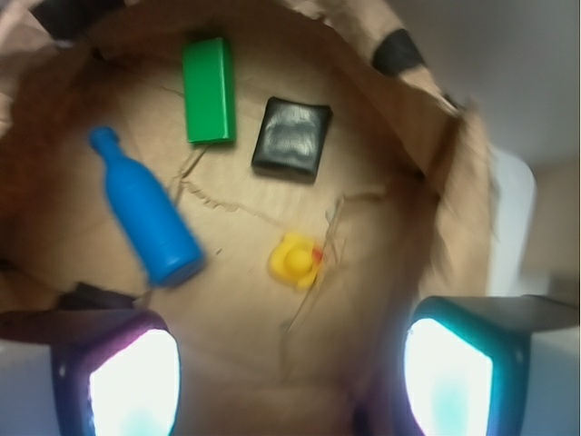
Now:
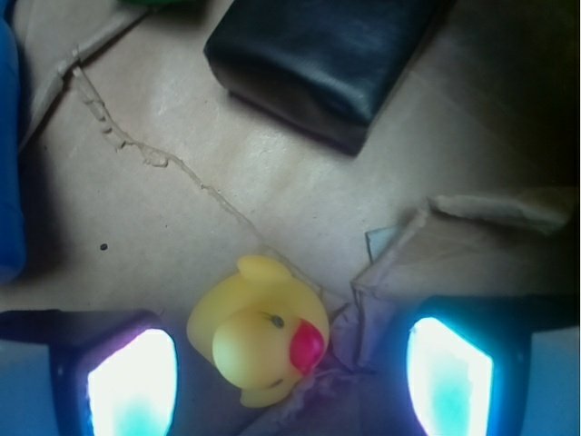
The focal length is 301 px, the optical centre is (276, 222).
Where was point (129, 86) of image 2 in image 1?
[210, 180]
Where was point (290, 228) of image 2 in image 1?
[295, 220]
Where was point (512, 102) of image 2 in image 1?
[367, 145]
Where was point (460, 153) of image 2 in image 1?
[352, 172]
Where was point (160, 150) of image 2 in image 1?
[232, 204]
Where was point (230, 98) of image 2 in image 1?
[256, 174]
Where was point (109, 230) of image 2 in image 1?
[219, 243]
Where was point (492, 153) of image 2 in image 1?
[364, 168]
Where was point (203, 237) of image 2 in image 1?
[261, 234]
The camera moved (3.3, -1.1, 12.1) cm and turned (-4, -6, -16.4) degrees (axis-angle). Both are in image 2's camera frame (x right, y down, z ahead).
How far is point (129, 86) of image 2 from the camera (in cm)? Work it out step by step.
Same point in image 1: (210, 180)
Lens distortion: small
With the camera's turn undone = (210, 180) rotated by (4, 6, 16.4) degrees = (259, 147)
Parallax in x = 259 - 129 = 130 px
Pixels from centre = 259 - 276 = -17 px
Depth = (focal length * move right - pixels from centre * move ahead) / parallax = (301 * 3.3 - (-17) * 12.1) / 130 = (993.3 - (-205.7)) / 130 = 1199 / 130 = 9.2 cm
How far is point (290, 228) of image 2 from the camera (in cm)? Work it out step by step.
Same point in image 1: (295, 220)
Lens distortion: small
With the camera's turn undone = (295, 220) rotated by (4, 6, 16.4) degrees = (329, 209)
Parallax in x = 329 - 290 = 39 px
Pixels from centre = 329 - 276 = 53 px
Depth = (focal length * move right - pixels from centre * move ahead) / parallax = (301 * 3.3 - 53 * 12.1) / 39 = (993.3 - 641.3) / 39 = 352 / 39 = 9.0 cm
